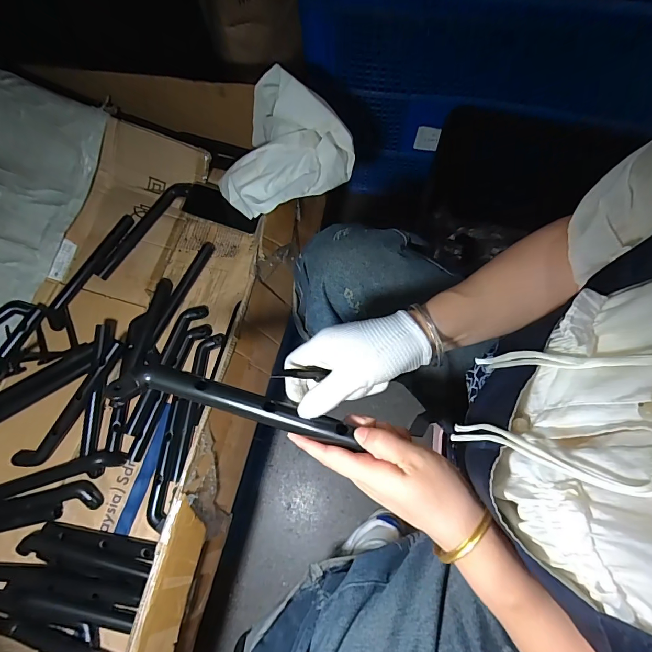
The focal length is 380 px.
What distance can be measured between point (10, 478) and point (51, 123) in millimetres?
602

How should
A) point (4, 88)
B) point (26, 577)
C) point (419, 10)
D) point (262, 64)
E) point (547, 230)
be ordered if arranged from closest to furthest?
point (547, 230) < point (26, 577) < point (419, 10) < point (4, 88) < point (262, 64)

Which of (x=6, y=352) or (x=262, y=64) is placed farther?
(x=262, y=64)

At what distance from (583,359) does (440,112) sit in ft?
2.37

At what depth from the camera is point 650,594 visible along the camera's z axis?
0.581ft

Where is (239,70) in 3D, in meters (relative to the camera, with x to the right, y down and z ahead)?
(-0.214, -0.635, 0.936)

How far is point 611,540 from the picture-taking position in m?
0.19

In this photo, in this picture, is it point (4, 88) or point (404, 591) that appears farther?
point (4, 88)

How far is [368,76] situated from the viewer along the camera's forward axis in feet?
2.41

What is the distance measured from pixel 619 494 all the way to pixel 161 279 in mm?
711

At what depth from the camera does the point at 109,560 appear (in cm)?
54.2

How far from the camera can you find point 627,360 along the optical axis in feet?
0.70

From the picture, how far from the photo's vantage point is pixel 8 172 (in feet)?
2.29

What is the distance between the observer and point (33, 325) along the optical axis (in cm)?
64.2

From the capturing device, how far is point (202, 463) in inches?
19.95

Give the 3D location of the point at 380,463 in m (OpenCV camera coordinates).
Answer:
(0.042, 0.106, 0.294)

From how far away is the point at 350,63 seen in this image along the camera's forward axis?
0.72m

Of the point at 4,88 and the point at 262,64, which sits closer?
the point at 4,88

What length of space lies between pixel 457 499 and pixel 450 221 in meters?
0.83

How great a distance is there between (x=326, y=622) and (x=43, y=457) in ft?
1.63

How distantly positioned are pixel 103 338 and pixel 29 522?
0.29m

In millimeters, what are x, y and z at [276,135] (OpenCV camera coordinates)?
(-83, -316, 626)

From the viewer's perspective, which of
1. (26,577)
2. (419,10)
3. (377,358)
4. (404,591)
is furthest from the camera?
(419,10)
